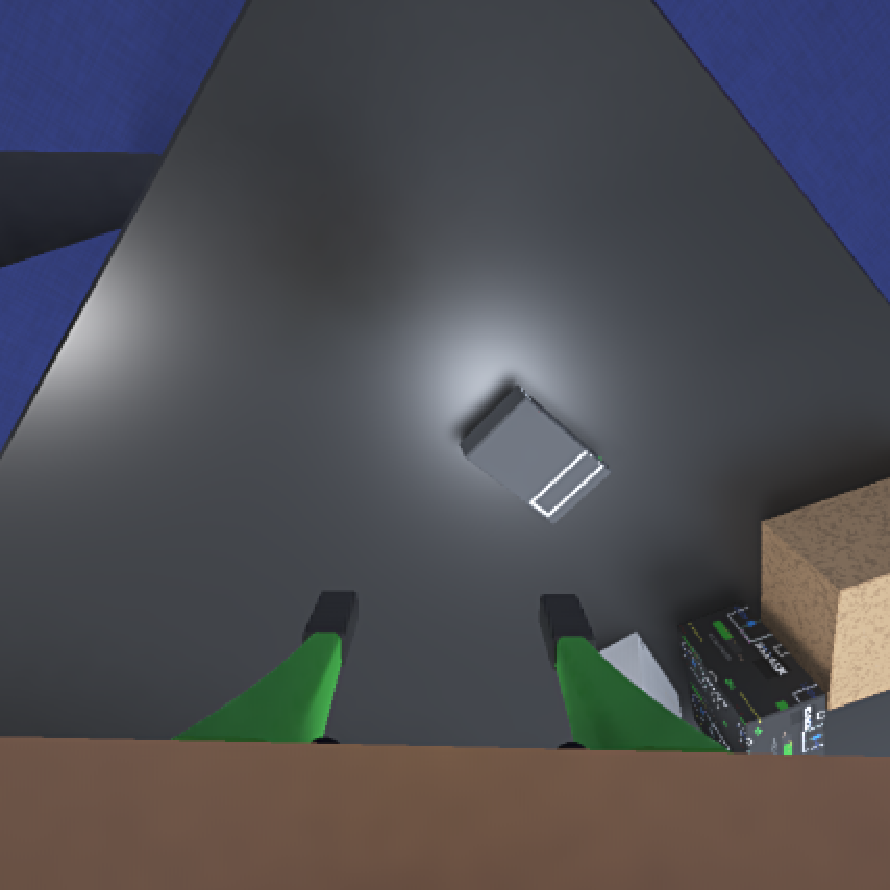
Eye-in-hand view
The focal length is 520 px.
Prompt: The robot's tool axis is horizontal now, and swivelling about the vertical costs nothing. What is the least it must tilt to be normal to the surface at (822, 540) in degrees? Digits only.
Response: 0

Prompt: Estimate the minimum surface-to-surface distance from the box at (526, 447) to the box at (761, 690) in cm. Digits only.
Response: 14

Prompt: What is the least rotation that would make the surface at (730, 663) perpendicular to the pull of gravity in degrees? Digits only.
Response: 90

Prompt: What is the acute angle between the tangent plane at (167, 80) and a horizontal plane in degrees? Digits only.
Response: 0

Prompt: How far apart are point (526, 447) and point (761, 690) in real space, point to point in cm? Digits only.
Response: 19

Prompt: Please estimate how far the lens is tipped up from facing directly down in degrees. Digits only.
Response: 32

